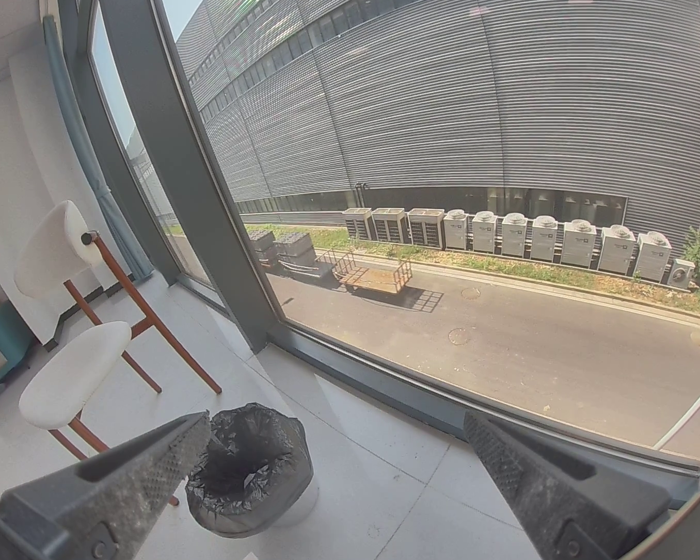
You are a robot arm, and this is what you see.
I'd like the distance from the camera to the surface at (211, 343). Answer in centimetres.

Around 118.0 centimetres.

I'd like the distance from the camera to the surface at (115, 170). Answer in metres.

About 1.518 metres from the camera.

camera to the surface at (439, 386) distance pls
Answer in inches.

I'd say 26.5 inches.

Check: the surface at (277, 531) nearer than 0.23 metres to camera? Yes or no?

no

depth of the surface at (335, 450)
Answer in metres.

That's 0.634 metres.

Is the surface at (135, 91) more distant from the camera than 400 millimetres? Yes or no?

yes

